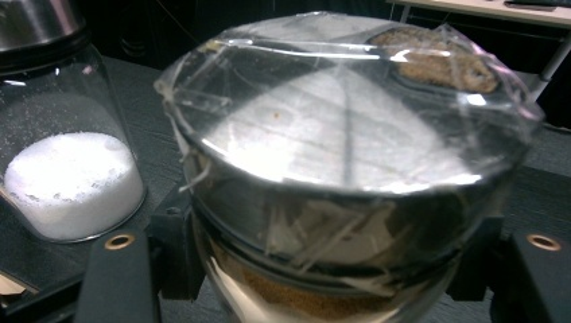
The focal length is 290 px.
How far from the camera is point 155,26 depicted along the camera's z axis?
5.119 feet

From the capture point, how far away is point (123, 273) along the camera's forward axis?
57 millimetres

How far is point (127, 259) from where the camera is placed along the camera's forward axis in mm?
61

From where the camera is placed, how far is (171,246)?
0.074 m

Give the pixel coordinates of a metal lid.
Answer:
(344, 167)

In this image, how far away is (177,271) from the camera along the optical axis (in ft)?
0.249

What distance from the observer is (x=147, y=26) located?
1.582 metres

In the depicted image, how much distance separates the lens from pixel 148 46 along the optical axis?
163.1 centimetres
